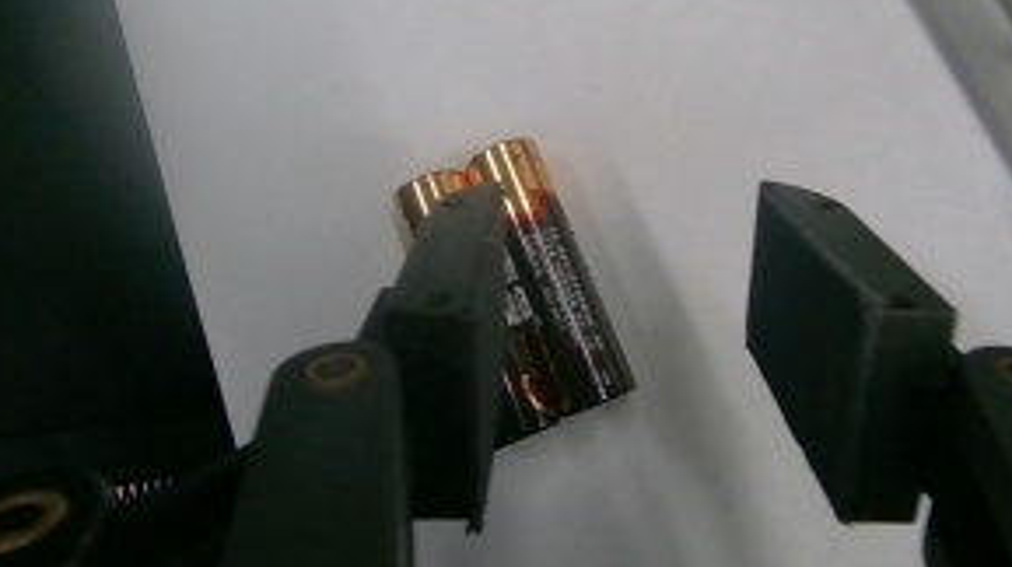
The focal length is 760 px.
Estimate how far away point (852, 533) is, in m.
0.131
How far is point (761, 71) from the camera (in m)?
0.151
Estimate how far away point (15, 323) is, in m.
0.151
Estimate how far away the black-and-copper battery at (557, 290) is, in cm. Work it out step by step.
Real size ≈ 4.8 cm
Edge pixels: (497, 144), (602, 400)
Apparent size = sqrt((602 - 497)^2 + (400 - 144)^2) = 277 px
Distance = focal length * real size / apparent size = 760 * 4.8 / 277 = 13.2 cm
